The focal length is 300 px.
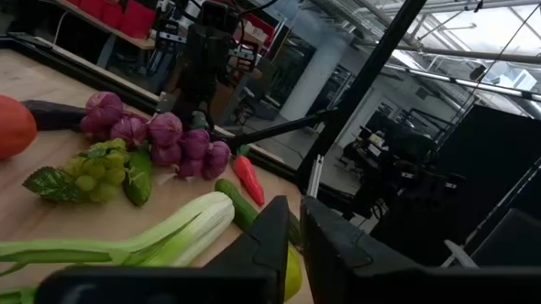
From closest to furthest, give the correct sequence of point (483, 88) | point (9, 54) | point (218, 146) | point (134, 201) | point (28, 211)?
point (28, 211), point (134, 201), point (218, 146), point (9, 54), point (483, 88)

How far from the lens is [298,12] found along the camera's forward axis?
18.006 feet

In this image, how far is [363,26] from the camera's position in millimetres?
5639

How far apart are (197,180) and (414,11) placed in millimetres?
643

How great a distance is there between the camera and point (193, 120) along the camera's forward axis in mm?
724

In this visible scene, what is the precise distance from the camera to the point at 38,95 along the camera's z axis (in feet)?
1.646

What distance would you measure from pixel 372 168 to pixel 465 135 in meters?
2.275

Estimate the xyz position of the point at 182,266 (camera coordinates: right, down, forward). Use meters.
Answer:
(-0.098, 0.127, 0.325)

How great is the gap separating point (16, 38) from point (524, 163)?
9.110 ft

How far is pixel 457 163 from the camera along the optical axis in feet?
8.399

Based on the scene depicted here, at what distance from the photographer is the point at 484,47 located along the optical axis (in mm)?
4633

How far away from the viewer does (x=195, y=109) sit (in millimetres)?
725

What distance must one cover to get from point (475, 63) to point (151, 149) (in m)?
5.947

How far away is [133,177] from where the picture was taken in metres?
0.389

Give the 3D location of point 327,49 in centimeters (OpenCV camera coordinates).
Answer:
(108.5, -193.9, 567.3)

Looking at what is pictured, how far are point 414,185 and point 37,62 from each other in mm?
900

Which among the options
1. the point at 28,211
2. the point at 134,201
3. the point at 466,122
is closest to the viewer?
the point at 28,211

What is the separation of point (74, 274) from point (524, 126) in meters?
2.933

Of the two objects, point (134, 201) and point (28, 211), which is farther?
point (134, 201)

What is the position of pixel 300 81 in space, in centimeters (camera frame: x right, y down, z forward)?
(56.9, -136.1, 573.4)

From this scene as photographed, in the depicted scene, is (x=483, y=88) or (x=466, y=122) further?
(x=483, y=88)

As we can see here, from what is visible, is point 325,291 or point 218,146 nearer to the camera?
point 325,291

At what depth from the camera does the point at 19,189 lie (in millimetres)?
306
